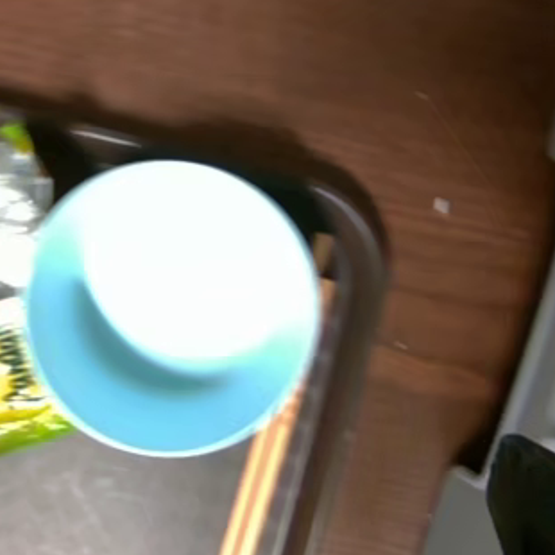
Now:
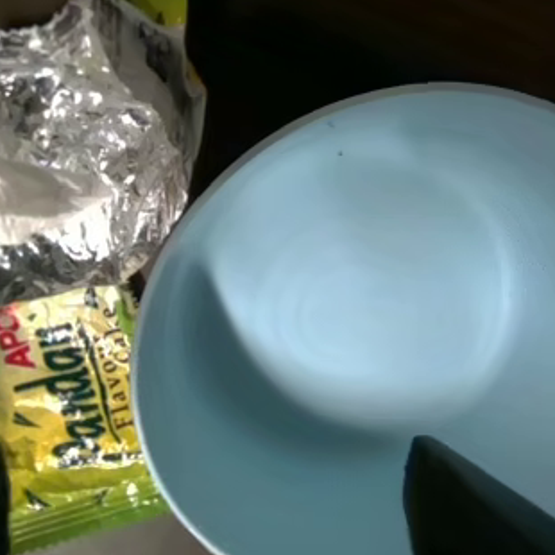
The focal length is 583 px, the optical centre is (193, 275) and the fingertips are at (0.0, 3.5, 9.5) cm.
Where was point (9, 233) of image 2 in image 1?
out of view
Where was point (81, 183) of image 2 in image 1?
[6, 240]
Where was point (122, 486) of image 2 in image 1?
[43, 416]
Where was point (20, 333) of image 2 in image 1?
out of view
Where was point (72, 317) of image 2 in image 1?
[11, 318]
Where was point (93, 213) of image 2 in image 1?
[14, 255]
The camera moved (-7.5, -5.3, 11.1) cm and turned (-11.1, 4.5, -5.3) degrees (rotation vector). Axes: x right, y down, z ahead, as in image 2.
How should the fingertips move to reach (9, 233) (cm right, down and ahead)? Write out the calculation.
Same point in image 1: out of view, so can't triangulate
Estimated depth ~ 13.0 cm
Right of the camera = (x - centre x) * depth / focal length = (9 - 193) * 13.0 / 583 = -4.1 cm
Down from the camera = (y - centre y) * depth / focal length = (233 - 275) * 13.0 / 583 = -0.9 cm
From the fingertips = (right, down, depth) - fingertips = (-4.1, -0.9, 13.0) - (0.0, 3.5, 9.5) = (-4.1, -4.4, 3.5) cm
Between the fingers? no
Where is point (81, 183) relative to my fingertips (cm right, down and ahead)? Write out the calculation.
Same point in image 1: (6, 240)
Lens distortion: small
Corrected for the turn = (6, 240) rotated by (11.1, -4.5, 5.3) degrees = (-44, 100)
Shift in x = -44 - 81 = -125 px
Pixels from centre = -44 - 193 = -237 px
Depth = (focal length * move right - pixels from centre * move ahead) / shift = (583 * (-7.5) - (-237) * 11.1) / (-125) = (-4372.5 - (-2630.7)) / (-125) = -1741.8 / (-125) = 13.9 cm
Right of the camera = (x - centre x) * depth / focal length = (81 - 193) * 13.9 / 583 = -2.7 cm
Down from the camera = (y - centre y) * depth / focal length = (183 - 275) * 13.9 / 583 = -2.2 cm
From the fingertips = (right, down, depth) - fingertips = (-2.7, -2.2, 13.9) - (0.0, 3.5, 9.5) = (-2.7, -5.7, 4.4) cm
Between the fingers? no
